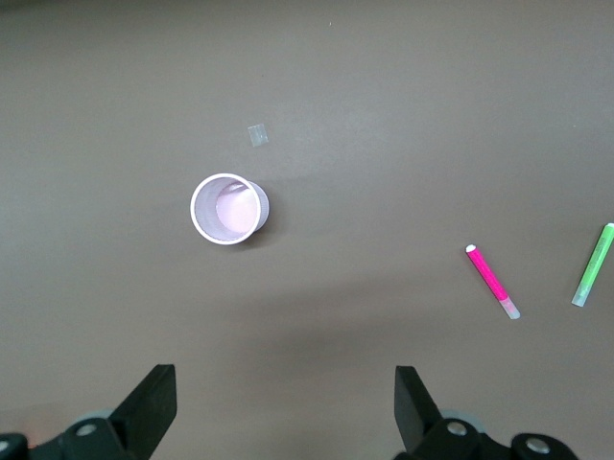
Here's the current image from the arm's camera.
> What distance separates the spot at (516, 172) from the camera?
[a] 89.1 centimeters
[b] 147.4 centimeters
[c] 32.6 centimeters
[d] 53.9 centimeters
d
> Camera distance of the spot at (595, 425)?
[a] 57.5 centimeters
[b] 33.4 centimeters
a
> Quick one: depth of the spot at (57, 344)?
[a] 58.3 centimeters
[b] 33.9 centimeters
a
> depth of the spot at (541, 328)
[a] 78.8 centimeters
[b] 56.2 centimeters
b
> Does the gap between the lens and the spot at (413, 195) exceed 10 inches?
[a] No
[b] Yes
b
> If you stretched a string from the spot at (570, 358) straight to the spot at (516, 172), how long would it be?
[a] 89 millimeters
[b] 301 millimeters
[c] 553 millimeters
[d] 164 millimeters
b
